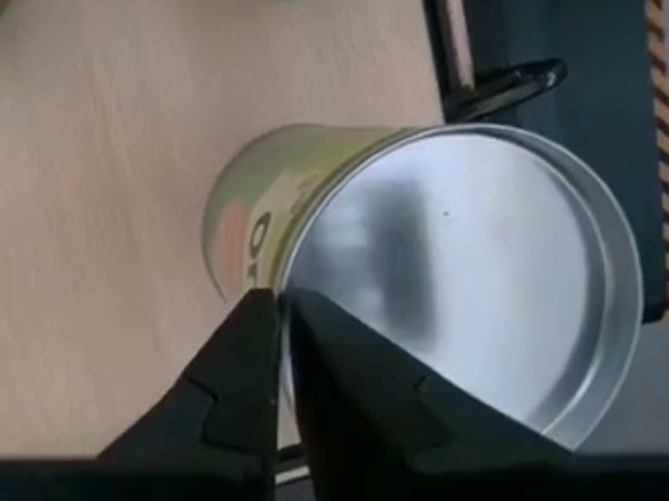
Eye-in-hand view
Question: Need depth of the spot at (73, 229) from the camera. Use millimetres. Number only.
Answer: 185

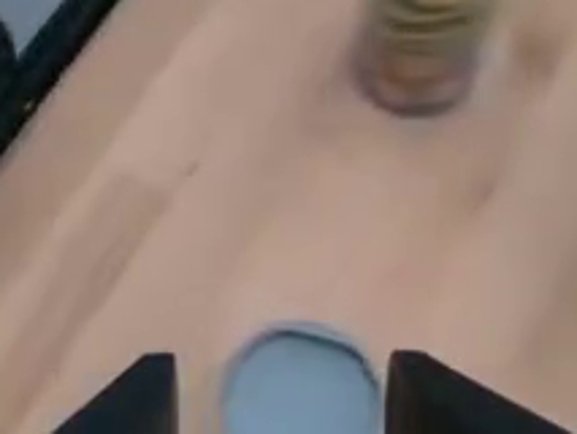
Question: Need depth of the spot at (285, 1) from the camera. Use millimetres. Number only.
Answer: 512

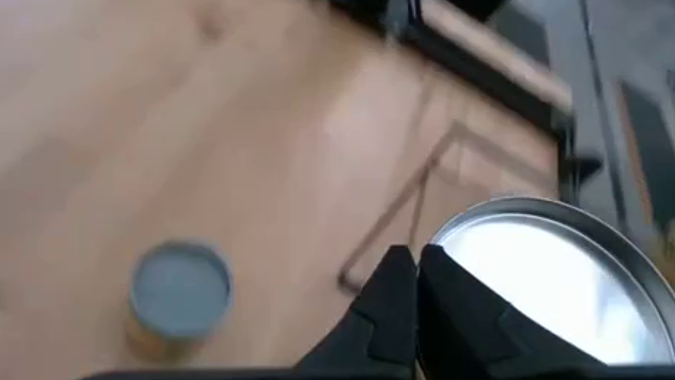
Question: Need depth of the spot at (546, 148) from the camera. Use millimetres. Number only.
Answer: 697

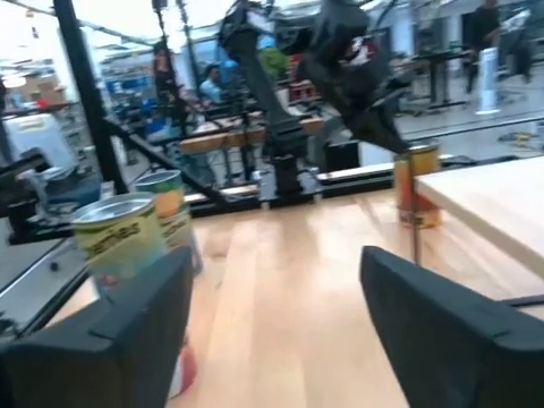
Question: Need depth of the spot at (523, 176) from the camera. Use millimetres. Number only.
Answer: 296

